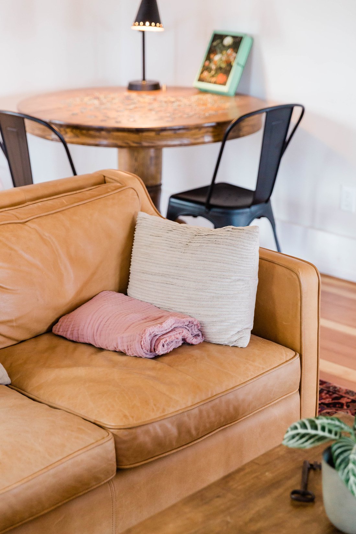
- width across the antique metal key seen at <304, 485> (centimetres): 4
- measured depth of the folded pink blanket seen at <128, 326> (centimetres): 292
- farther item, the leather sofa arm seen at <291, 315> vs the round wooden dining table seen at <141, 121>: round wooden dining table
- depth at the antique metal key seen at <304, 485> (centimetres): 226
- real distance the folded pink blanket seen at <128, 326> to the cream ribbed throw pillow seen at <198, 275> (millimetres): 282
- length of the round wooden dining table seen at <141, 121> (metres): 1.09
